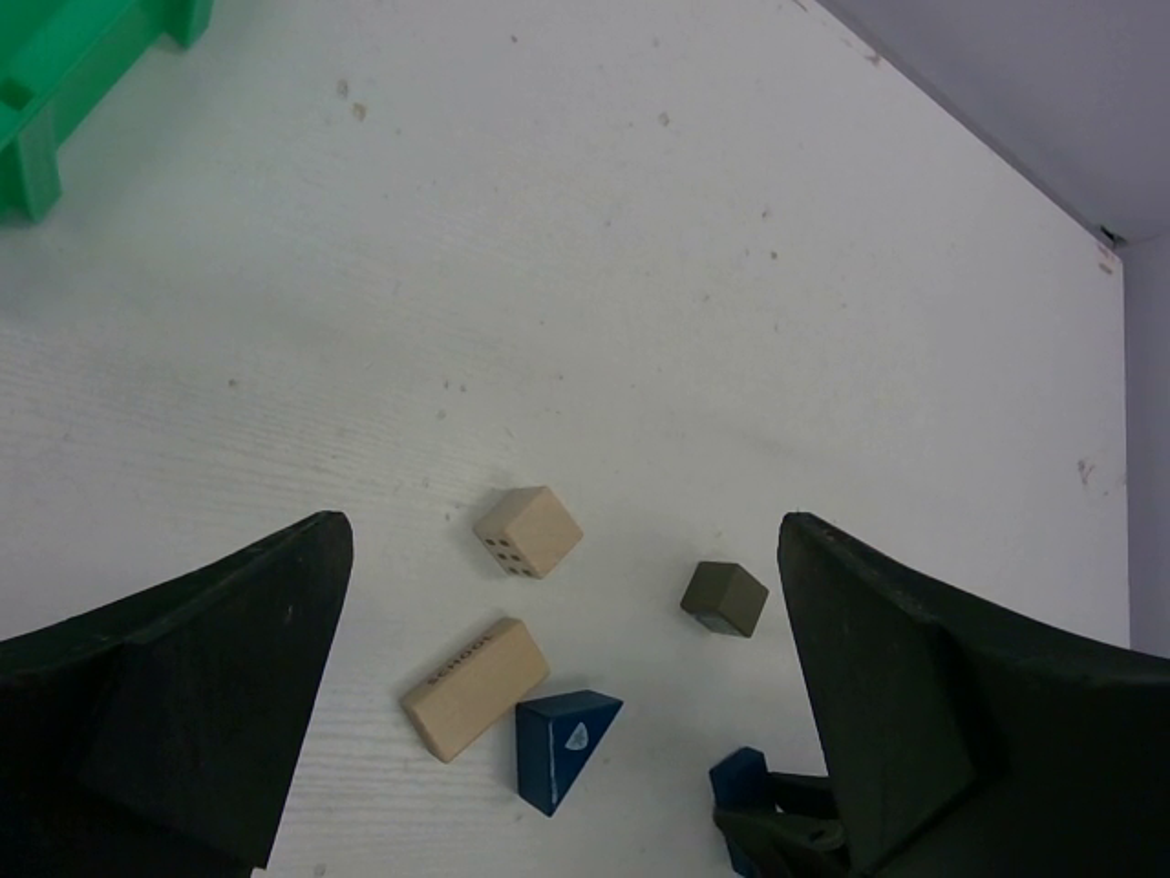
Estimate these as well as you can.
**Reading this photo left to right like a line of text, which comes first, the long tan block at (x=498, y=668) or the dark grey cube at (x=724, y=595)? Answer in JSON.**
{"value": "the long tan block"}

**Suppose the image were accidentally flipped horizontally. Would the long tan block at (x=498, y=668) then show up to the left or right of the dark grey cube at (x=724, y=595)? Answer in JSON.**
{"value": "right"}

